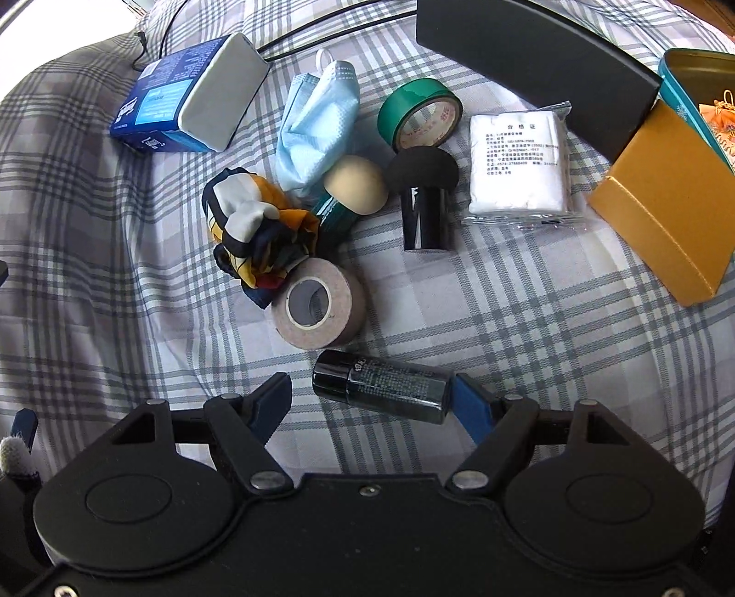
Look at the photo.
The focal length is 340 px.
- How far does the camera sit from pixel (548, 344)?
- I'd say 15.9 cm.
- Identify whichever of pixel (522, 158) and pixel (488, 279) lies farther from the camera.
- I'd go with pixel (488, 279).
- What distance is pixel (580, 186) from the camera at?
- It's about 16.0 cm away.
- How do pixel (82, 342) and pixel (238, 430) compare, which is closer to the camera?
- Pixel (238, 430).
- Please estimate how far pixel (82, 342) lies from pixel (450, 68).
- Approximately 34.6 cm.
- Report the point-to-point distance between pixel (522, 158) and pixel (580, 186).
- Looks like 4.5 cm.
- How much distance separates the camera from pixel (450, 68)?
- The camera is 19.5 cm from pixel (450, 68).
